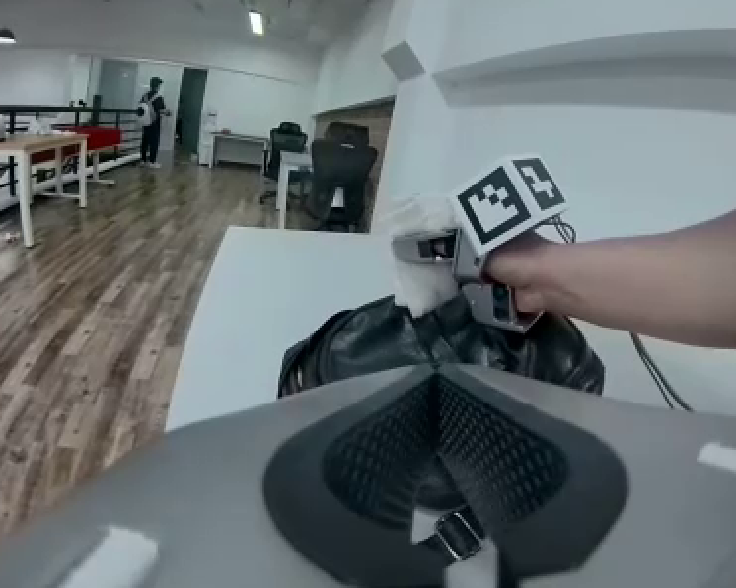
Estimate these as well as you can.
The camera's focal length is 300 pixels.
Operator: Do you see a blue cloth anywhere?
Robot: no
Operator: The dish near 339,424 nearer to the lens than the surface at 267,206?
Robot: I don't see any dish in this image.
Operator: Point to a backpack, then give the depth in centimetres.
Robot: 356,340, 39 cm
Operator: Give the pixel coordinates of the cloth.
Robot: 427,289
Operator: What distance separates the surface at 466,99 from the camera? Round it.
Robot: roughly 126 cm
